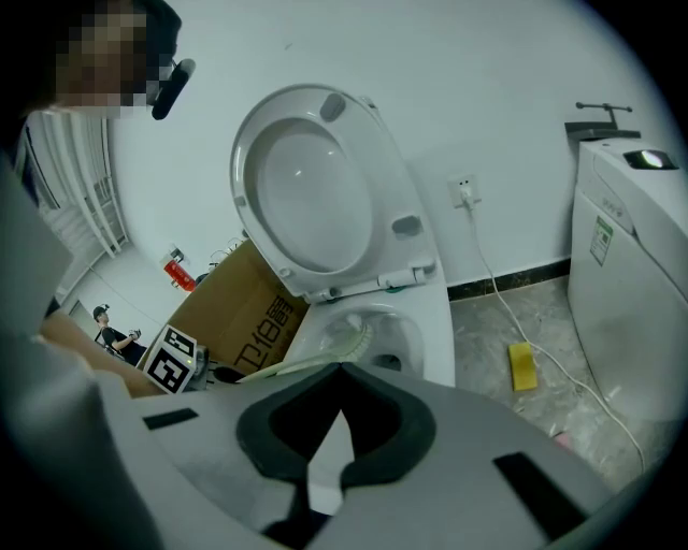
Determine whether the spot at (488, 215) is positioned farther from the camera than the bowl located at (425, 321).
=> yes
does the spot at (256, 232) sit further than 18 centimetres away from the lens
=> yes
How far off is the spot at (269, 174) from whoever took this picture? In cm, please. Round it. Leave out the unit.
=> 26
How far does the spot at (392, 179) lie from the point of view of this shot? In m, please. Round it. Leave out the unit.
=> 0.20
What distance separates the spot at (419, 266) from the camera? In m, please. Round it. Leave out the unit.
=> 0.25
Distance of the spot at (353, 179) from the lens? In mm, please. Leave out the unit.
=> 219
